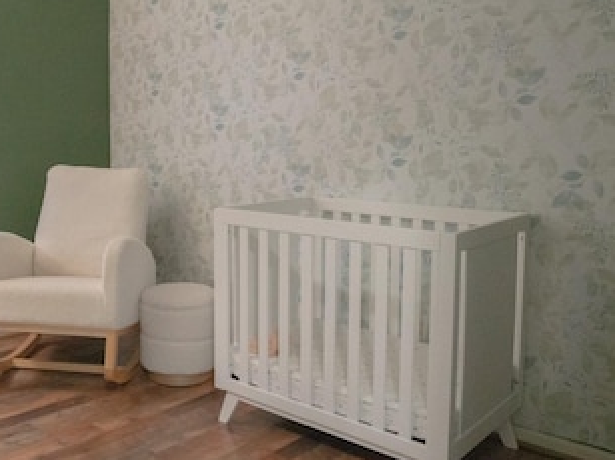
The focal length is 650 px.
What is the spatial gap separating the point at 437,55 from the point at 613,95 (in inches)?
22.4

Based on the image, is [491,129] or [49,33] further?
[49,33]

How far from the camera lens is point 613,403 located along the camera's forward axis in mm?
2179

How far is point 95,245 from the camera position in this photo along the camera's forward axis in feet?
9.56

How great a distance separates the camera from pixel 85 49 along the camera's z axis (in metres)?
3.30

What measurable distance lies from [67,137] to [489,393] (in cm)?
237

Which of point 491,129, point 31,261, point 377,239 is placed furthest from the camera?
point 31,261

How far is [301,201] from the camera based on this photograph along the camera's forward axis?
2.63 meters

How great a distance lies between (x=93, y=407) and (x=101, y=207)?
979 mm

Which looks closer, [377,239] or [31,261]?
[377,239]

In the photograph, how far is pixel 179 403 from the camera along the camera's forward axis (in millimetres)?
2481

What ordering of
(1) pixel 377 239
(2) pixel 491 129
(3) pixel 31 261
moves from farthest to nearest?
(3) pixel 31 261 → (2) pixel 491 129 → (1) pixel 377 239

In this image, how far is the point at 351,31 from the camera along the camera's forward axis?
2.54 metres

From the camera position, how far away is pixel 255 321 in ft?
7.41

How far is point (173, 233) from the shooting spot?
329 cm

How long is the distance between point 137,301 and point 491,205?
142cm

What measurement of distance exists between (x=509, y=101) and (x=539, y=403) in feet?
3.25

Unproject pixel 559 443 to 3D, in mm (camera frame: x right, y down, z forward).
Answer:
(780, 669, 2273)

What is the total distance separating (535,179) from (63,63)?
2.33 metres

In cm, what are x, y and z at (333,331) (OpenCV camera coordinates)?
(7, 30, 204)

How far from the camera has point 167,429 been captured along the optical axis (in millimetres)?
2248

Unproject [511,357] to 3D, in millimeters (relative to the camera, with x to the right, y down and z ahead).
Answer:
(636, 400, 2249)

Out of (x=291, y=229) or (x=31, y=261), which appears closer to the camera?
(x=291, y=229)
